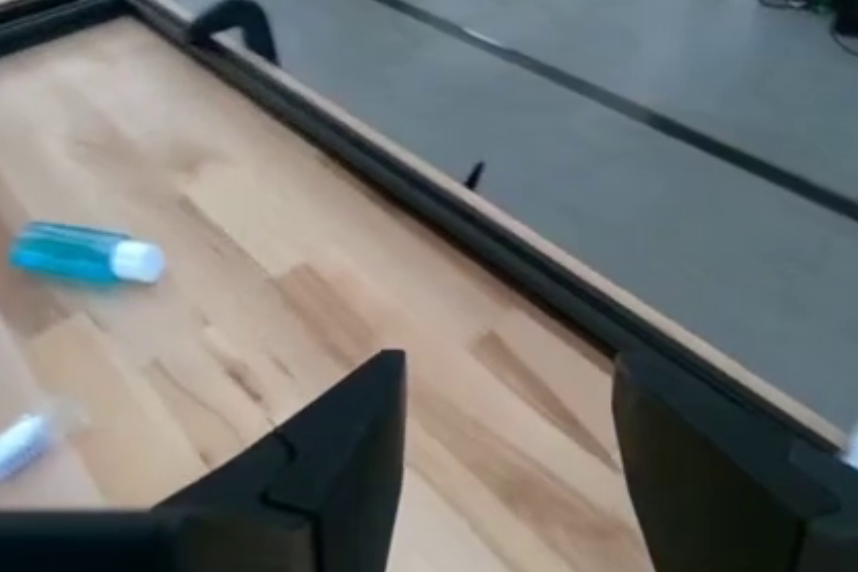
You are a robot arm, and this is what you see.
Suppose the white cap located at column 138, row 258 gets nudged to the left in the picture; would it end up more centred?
no
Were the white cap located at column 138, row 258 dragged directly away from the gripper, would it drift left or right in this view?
left
